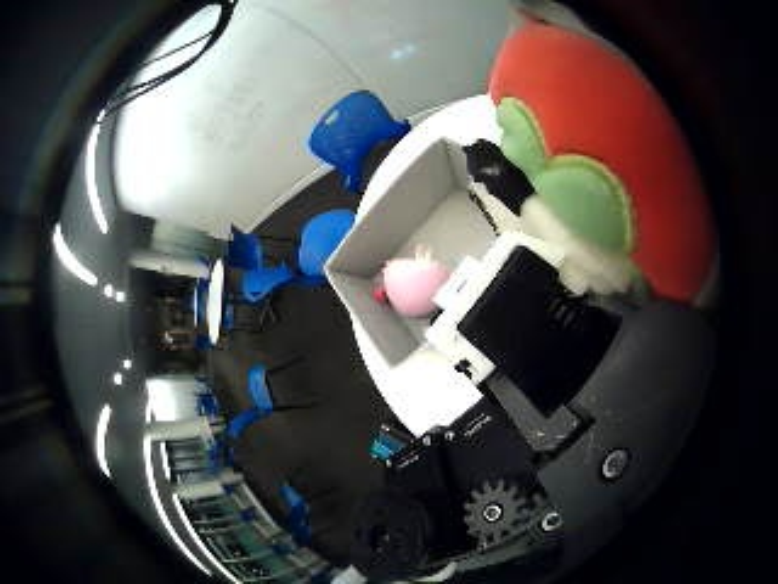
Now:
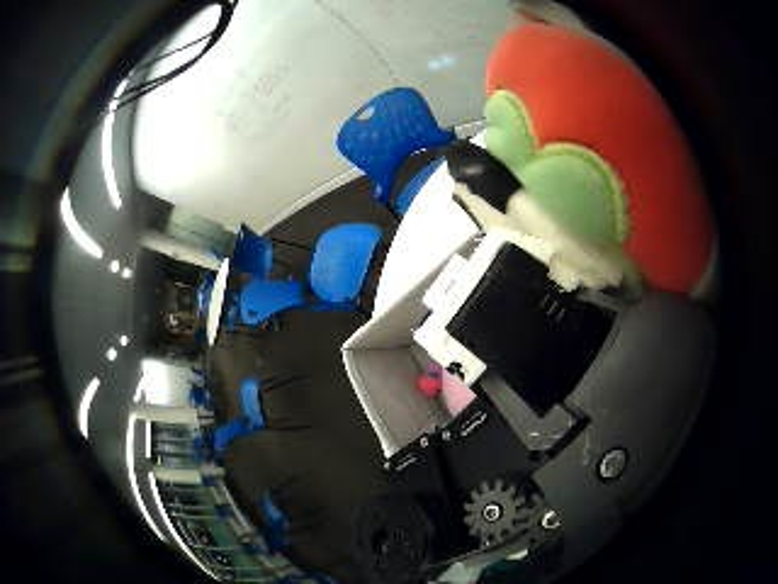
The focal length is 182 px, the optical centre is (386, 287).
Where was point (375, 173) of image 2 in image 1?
[343, 168]
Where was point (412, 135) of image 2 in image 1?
[372, 131]
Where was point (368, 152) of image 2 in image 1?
[336, 149]
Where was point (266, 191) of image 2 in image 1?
[246, 192]
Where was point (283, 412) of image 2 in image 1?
[290, 397]
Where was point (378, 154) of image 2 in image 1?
[344, 150]
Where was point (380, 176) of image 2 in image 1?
[348, 169]
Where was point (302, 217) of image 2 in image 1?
[284, 213]
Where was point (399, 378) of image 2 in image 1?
[361, 288]
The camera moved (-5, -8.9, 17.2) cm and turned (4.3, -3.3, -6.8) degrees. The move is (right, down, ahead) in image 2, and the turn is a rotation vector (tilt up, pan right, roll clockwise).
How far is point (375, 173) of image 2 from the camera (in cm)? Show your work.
Match in image 1: (343, 168)
Lens distortion: too large to triangulate
Depth ≈ 72.1 cm
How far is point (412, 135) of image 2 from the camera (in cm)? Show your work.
Match in image 1: (372, 131)
Lens distortion: too large to triangulate
Depth ≈ 64.7 cm
